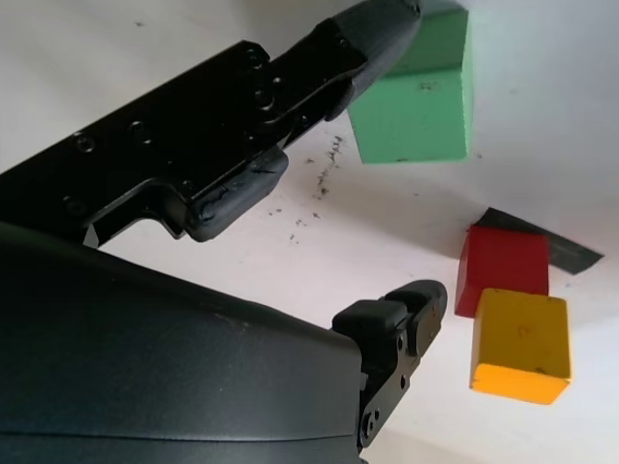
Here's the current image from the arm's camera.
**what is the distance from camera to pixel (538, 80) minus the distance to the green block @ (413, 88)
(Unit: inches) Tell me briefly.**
Roughly 1.3 in.

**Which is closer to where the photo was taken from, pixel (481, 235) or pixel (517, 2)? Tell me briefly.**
Pixel (517, 2).

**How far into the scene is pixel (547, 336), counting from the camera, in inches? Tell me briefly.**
Roughly 8.8 in from the viewpoint.

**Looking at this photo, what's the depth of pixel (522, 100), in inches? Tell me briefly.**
Depth: 8.2 in.

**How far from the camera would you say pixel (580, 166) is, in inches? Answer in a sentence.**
Its depth is about 8.9 in.

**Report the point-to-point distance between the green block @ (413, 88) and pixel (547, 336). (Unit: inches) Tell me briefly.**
Roughly 6.1 in.

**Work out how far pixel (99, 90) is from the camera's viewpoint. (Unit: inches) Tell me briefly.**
Close to 11.3 in.

